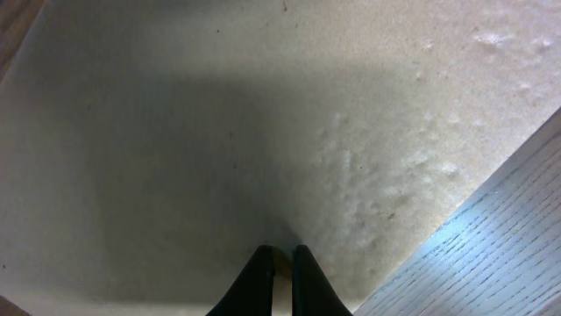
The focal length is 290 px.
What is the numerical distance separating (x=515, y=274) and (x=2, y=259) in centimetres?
28.5

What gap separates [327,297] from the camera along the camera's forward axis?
0.201 ft

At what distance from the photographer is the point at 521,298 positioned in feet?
0.657

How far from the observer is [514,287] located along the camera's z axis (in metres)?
0.199

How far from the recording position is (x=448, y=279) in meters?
0.200

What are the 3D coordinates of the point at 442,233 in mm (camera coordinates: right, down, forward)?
(109, 52, 194)

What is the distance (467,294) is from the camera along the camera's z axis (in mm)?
202

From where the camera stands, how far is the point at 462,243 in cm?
19.4

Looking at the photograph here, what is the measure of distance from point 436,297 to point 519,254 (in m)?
0.062

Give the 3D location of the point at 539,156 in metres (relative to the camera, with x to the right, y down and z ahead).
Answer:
(0.164, -0.001, 0.180)

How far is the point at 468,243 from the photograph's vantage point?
7.64 inches

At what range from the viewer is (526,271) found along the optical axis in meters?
0.196

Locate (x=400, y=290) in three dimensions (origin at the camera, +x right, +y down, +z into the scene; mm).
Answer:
(85, 95, 204)

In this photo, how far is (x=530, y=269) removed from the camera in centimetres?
19.5
